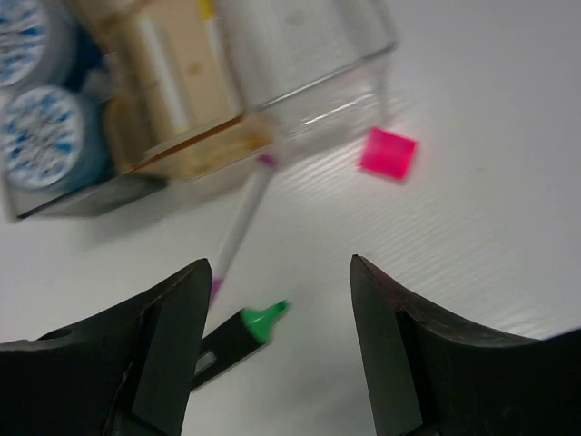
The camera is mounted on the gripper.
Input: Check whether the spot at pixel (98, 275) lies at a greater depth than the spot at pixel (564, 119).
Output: Yes.
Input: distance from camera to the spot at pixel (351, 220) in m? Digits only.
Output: 0.24
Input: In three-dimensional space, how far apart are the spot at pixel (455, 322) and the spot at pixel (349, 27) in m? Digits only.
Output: 0.22
